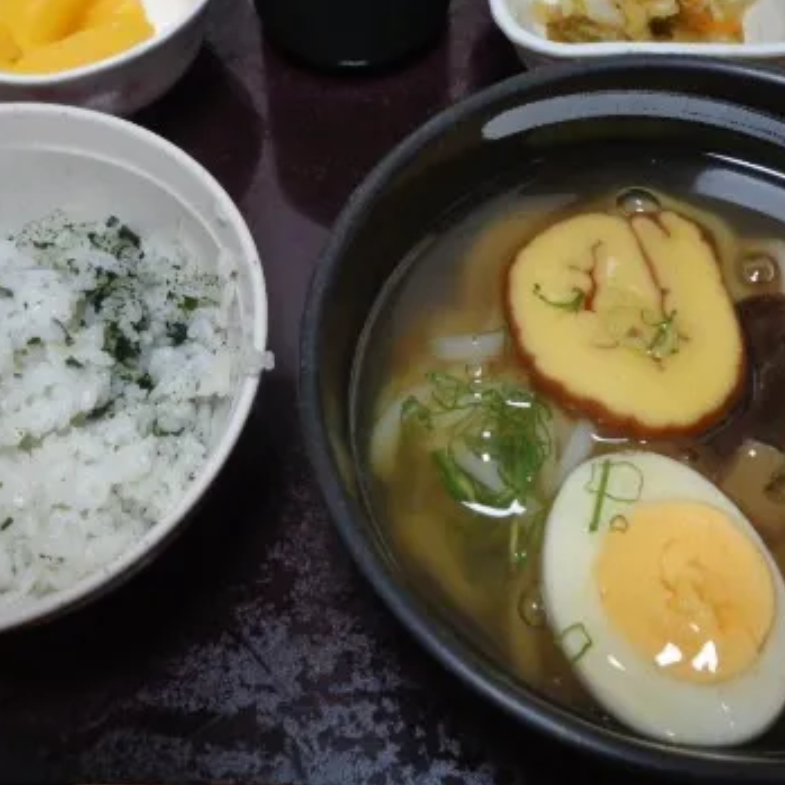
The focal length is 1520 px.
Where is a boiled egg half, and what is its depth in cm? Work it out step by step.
Location: (666, 601)
Opposite edges: (581, 464), (752, 736)
Apparent size = √((752 − 581)² + (736 − 464)²) = 321 px
Actual size ≈ 5.9 cm
Distance from the camera = focal length × actual size / apparent size = 1520 × 5.9 / 321 = 27.9 cm
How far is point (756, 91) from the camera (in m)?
0.30
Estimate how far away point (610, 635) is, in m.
0.28
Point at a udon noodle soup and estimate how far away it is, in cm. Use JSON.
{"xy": [680, 455], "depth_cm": 29.4}
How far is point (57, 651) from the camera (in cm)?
29.6
